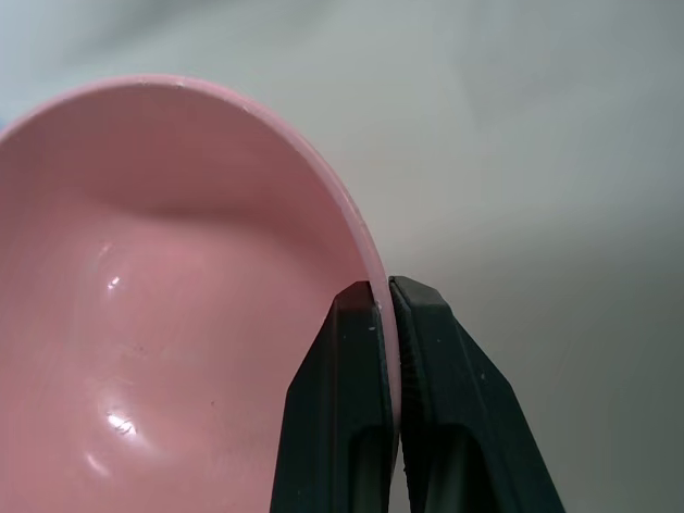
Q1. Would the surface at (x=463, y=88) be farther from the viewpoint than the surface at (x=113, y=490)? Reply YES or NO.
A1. YES

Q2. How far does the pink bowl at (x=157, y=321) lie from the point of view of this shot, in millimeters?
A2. ~137 millimeters

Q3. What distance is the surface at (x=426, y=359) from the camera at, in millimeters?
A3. ~66 millimeters

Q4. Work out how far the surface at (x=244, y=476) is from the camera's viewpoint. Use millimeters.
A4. ~125 millimeters

